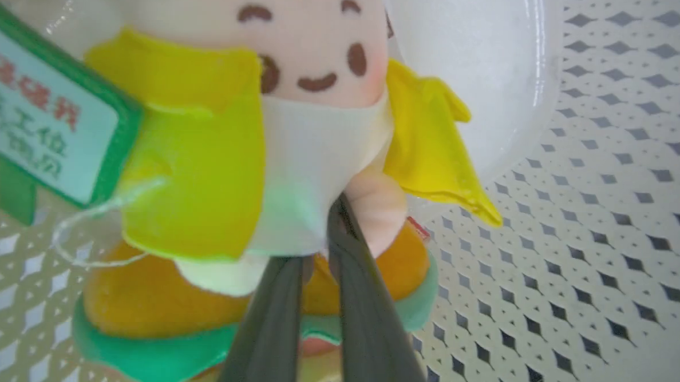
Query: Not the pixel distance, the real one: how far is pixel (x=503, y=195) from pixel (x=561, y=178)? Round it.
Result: 0.03 metres
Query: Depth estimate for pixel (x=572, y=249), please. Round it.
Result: I'd say 0.13 metres.
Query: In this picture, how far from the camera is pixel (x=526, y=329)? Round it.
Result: It's about 0.13 metres away.
